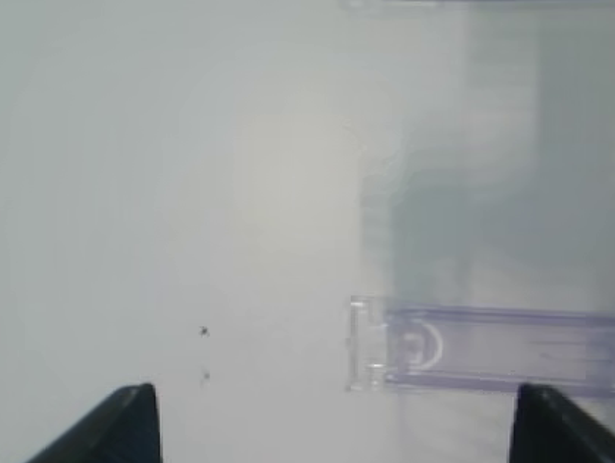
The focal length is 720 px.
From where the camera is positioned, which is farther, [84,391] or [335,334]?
[84,391]

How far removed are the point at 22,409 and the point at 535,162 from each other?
25.2 cm

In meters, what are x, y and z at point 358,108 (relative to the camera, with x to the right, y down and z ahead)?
(0.020, -0.048, 0.283)

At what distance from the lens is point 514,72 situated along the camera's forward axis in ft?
0.881

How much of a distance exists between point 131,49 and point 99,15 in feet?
0.060

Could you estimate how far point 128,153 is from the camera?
306mm

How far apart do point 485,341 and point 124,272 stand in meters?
0.156

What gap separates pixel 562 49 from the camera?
0.264 metres

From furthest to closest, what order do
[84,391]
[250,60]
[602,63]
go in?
[84,391] → [250,60] → [602,63]

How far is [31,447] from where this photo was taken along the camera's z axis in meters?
0.340

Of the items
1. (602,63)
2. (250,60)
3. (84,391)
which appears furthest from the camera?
(84,391)

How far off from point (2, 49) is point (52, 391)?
15.1 cm

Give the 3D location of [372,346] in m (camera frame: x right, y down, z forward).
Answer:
(0.027, 0.048, 0.299)

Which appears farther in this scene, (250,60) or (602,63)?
(250,60)

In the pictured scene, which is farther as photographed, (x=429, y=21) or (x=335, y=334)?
(x=335, y=334)

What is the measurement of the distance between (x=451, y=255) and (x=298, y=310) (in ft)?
0.223

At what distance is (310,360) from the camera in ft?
1.004

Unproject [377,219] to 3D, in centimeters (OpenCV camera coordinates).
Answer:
(2.8, -0.5, 28.9)

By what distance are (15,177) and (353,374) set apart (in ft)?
0.552

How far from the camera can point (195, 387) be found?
318mm

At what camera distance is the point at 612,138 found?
0.871 ft

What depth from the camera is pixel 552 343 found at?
11.19 inches

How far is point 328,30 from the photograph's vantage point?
28.0 centimetres
